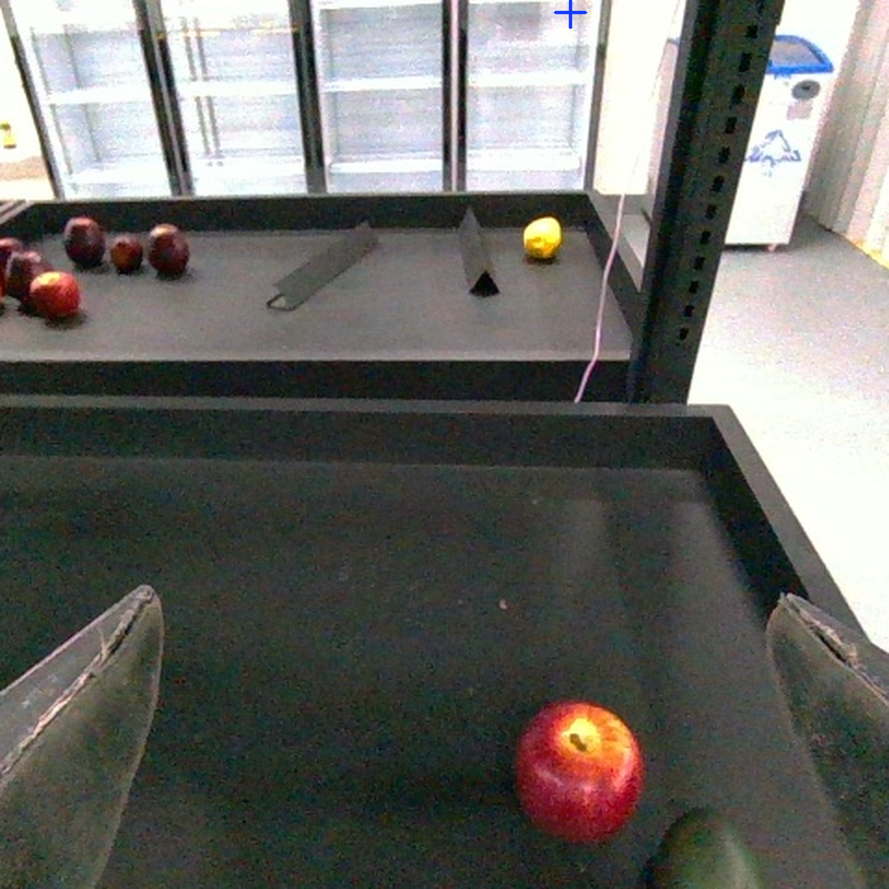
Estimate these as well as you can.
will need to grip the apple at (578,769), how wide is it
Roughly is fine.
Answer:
78 mm
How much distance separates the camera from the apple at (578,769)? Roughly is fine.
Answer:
441 mm
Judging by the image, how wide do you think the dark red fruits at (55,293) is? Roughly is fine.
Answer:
81 mm
